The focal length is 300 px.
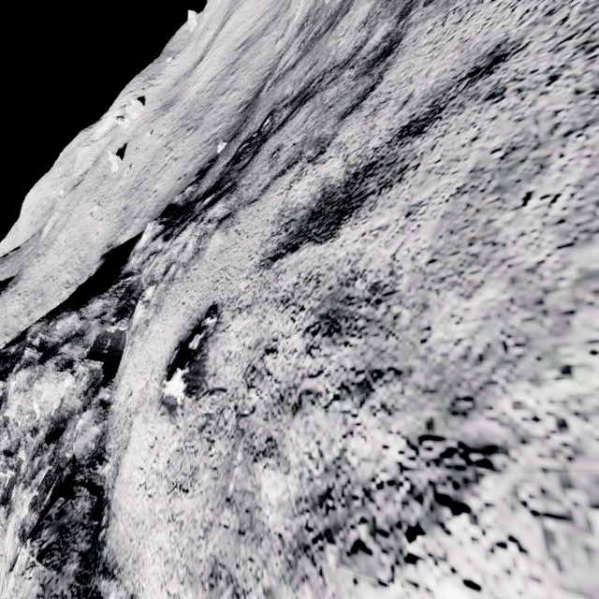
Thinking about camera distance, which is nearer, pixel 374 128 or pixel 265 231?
pixel 374 128

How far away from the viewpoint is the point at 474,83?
1633 millimetres

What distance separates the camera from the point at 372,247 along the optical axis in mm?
1587

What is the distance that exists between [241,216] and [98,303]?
3722 mm

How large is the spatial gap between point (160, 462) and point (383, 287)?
2.09 meters

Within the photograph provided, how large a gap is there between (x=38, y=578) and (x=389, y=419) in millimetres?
3674

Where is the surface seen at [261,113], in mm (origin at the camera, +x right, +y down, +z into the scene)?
(-705, -3458, 5574)

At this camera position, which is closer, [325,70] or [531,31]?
[531,31]

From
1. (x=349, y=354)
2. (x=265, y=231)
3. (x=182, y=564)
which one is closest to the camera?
(x=349, y=354)

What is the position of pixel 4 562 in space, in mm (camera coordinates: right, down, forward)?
(-3649, 3256, 3701)

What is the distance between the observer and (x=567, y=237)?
0.97m

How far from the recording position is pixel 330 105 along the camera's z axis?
120 inches

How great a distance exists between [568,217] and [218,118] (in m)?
38.3

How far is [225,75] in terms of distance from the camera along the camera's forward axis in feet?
125

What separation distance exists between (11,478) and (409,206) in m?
6.18

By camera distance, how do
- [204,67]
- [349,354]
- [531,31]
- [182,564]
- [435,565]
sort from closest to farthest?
1. [435,565]
2. [349,354]
3. [531,31]
4. [182,564]
5. [204,67]

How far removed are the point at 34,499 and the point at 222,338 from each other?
11.8 ft

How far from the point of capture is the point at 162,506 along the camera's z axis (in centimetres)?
205

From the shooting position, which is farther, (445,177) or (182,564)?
(182,564)

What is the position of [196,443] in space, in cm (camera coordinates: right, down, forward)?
(-71, 98, 205)

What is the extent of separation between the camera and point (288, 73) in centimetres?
548

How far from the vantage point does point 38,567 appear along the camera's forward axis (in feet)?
8.86

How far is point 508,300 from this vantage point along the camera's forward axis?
1.00m
